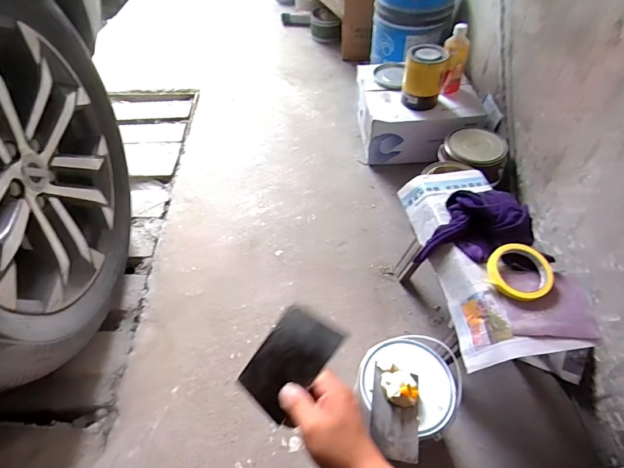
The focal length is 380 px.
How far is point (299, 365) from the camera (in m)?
0.419
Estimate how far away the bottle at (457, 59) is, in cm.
109.5
